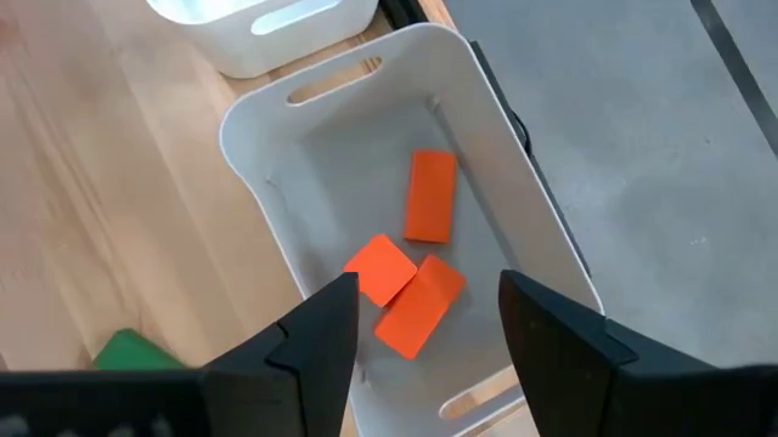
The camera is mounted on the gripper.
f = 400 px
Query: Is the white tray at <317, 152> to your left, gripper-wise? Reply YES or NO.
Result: YES
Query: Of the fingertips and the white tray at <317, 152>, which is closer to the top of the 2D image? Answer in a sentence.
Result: The white tray at <317, 152> is nearer the top of the 2D image than the fingertips.
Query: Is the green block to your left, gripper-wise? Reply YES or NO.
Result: YES
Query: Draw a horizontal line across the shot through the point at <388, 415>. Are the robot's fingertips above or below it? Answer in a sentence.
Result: In the shot, the robot's fingertips are above the point at <388, 415>.
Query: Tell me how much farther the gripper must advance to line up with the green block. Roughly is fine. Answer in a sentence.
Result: Along the gripper's pointing direction, the green block lies ahead of the fingertips by 10 cm.
